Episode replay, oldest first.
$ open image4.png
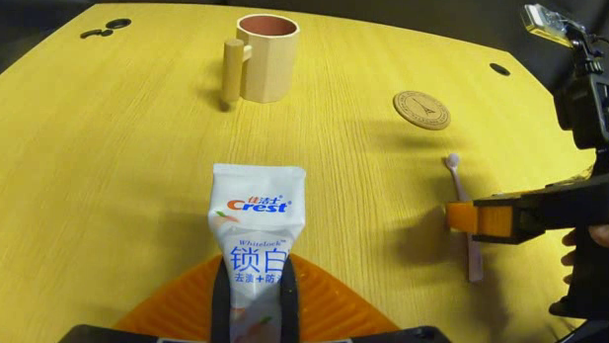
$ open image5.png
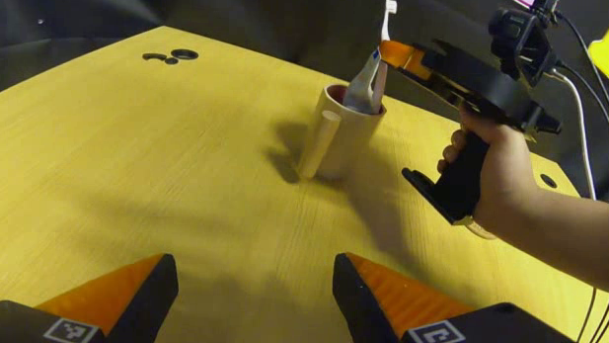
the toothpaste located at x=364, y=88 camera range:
32.3 cm
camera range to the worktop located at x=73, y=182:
24.1 cm
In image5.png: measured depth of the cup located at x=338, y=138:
33.3 cm
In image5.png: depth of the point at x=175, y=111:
37.9 cm
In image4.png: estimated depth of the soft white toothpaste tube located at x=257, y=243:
13.3 cm
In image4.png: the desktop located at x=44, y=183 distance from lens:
23.9 cm
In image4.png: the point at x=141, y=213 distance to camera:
25.2 cm
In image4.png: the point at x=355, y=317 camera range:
9.8 cm
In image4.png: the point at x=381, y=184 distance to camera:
32.5 cm
